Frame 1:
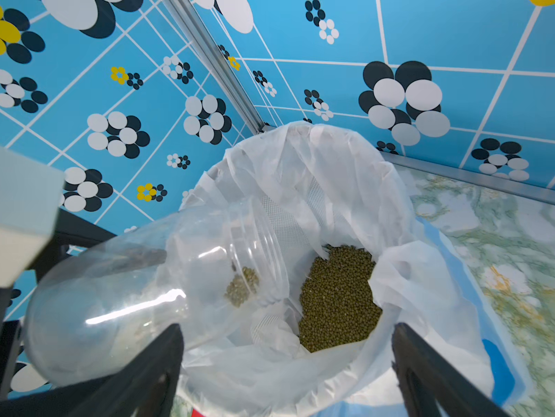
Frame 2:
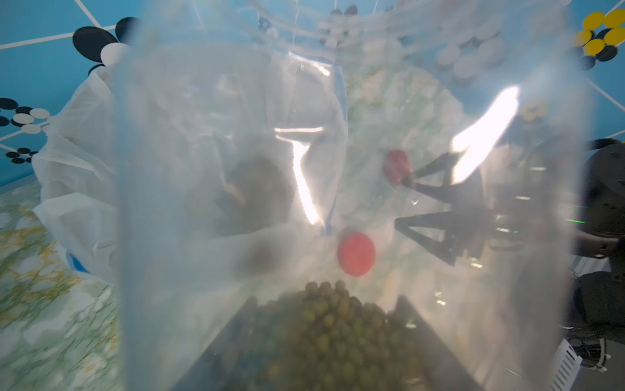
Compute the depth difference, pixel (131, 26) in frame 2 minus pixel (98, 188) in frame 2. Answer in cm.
19.5cm
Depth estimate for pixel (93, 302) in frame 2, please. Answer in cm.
34.3cm
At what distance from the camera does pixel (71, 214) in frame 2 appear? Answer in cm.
14.7cm
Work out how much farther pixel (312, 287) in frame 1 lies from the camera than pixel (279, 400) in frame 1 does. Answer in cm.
28.5cm
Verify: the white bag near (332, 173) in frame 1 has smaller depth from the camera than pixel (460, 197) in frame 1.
yes
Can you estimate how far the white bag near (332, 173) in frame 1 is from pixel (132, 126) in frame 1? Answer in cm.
49.4cm
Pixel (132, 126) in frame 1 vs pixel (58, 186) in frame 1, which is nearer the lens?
pixel (58, 186) in frame 1
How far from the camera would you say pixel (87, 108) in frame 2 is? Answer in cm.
18.4cm
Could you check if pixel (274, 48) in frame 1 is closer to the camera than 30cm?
no
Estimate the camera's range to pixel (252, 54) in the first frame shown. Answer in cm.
52.0cm
